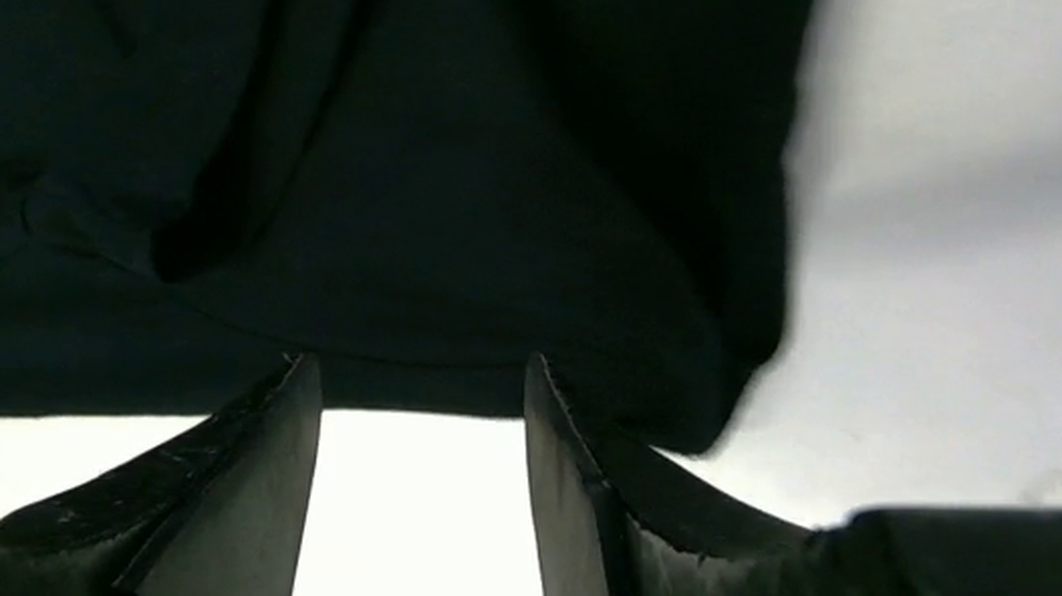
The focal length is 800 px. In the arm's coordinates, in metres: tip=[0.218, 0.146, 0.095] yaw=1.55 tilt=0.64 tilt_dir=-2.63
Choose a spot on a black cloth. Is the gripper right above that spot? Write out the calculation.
Black cloth: at (178, 93)
Going straight down, the gripper lands at: (536, 256)
Error right in the picture ≈ -0.114 m
Error up in the picture ≈ 0.042 m
Picture right, in the arm's axes = (cos(yaw), sin(yaw)) = (cos(1.55), sin(1.55)) = (0.021, 1.000)
Picture up, in the arm's axes = (-sin(yaw), cos(yaw)) = (-1.000, 0.021)
Move = error right · picture right + error up · picture up = -0.114 · (0.021, 1.000) + 0.042 · (-1.000, 0.021) = (-0.044, -0.113) m
Target = tip + move = (0.218, 0.146) + (-0.044, -0.113) = (0.174, 0.033) m
Length of the move = √((-0.044)² + (-0.113)²) = 0.121 m
Lined up (within 0.02 m)? 0.121 ≥ 0.02, so no
